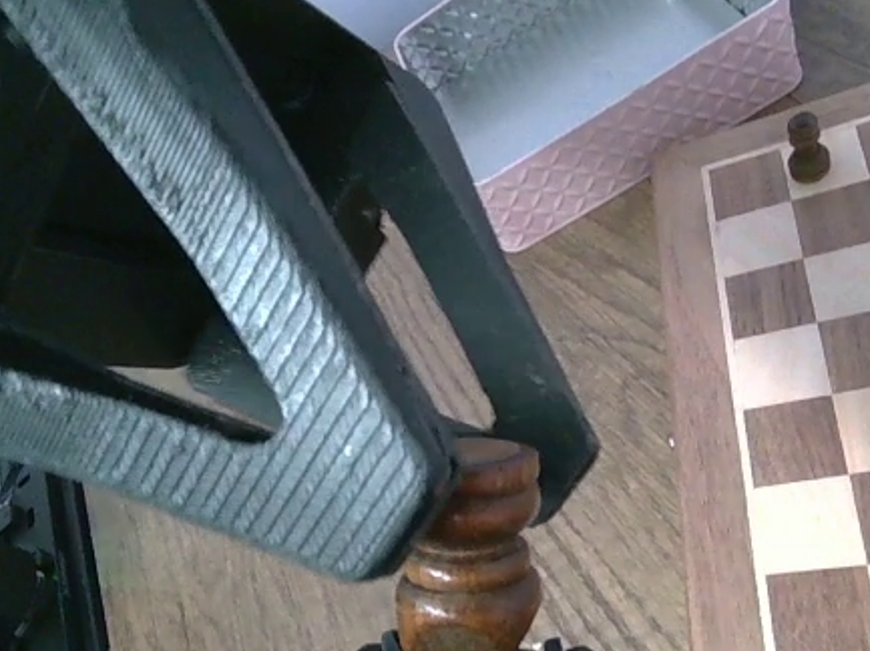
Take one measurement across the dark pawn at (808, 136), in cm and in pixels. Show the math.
True size: about 2.7 cm
Endpoints: (808, 113), (808, 181)
Size in pixels = 181 - 113 = 68 px
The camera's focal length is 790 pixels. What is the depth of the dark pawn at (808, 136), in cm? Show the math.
Distance from the camera = focal length * true size / size in pixels = 790 * 2.7 / 68 = 31.4 cm
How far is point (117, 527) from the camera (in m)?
0.451
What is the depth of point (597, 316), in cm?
36.5
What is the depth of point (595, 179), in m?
0.385
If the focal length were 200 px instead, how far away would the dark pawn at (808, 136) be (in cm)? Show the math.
Distance from the camera = focal length * true size / size in pixels = 200 * 2.7 / 68 = 7.9 cm
